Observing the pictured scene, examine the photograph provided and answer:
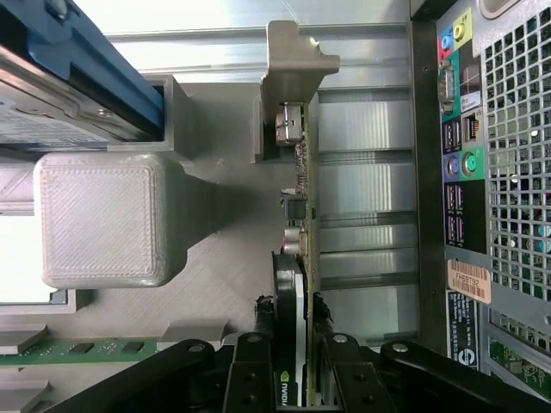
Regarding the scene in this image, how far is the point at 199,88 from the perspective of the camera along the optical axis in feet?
0.684

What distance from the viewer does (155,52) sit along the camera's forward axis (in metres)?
0.212

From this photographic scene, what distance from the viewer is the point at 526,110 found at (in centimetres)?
13.8

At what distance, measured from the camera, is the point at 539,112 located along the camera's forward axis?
0.432ft

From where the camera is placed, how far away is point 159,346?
187 mm

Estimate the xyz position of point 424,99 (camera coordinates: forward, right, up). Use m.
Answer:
(0.199, 0.089, 0.066)

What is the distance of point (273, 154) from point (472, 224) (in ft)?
0.378

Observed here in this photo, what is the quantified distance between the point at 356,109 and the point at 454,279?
118 millimetres

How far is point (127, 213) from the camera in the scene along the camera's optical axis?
0.224 ft

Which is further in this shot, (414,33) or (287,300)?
(414,33)

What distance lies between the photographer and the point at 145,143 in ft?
0.557

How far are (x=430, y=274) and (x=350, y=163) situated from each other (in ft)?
0.276

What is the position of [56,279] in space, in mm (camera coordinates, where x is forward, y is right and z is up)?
(69, -45, -14)

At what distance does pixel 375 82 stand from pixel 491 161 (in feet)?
0.296

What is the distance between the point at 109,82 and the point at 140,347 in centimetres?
14.9

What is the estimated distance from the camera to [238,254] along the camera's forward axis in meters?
0.212

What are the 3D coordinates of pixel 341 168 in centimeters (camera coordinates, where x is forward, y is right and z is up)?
(21.8, 4.3, 2.7)

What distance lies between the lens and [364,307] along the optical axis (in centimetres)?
22.1

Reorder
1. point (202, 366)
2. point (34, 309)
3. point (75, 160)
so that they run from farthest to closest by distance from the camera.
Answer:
point (34, 309)
point (202, 366)
point (75, 160)

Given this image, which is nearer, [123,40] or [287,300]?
[287,300]

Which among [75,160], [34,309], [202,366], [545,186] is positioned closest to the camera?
[75,160]

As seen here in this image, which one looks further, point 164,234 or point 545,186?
point 545,186
